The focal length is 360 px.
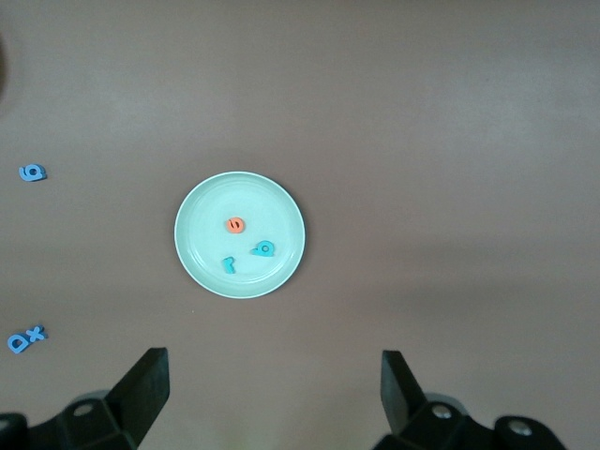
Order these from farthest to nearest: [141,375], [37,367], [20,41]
1. [37,367]
2. [20,41]
3. [141,375]

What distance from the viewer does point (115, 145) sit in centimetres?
55.3

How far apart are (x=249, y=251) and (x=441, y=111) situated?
1.200ft

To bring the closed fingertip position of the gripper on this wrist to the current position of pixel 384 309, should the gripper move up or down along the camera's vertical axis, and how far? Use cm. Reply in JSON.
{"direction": "down", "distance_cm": 7.9}

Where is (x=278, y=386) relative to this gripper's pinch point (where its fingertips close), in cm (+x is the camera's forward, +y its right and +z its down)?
(46.2, -3.0, 21.8)

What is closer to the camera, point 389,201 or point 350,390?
point 389,201

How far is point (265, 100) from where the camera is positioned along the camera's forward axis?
543 mm

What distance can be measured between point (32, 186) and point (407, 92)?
59.7 cm

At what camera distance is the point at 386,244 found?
22.95 inches

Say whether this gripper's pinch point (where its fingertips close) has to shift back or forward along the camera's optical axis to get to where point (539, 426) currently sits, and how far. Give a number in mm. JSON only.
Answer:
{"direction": "back", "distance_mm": 68}

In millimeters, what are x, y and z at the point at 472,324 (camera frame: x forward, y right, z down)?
(607, 286, 166)

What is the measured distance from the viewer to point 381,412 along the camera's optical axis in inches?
25.01

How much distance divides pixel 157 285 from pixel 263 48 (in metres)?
0.407

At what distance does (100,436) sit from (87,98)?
22.71 inches

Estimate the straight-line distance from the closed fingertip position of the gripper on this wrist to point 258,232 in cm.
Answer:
41.7

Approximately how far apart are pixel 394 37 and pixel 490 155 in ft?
0.762

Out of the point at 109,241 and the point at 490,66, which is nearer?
the point at 490,66

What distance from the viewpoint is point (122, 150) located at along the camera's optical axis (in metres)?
0.554

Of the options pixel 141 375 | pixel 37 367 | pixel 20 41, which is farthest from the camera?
pixel 37 367

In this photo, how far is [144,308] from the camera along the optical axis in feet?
1.970

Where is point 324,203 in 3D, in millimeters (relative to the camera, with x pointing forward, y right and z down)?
(571, 35, -35)

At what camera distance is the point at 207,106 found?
1.785ft

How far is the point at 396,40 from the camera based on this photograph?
53.0 centimetres

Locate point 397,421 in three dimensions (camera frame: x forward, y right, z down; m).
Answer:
(0.124, 0.032, 0.067)

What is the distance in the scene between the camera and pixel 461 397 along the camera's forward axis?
24.80 inches

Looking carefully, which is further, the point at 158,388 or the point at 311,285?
the point at 311,285

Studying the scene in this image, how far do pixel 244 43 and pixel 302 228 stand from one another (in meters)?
0.285
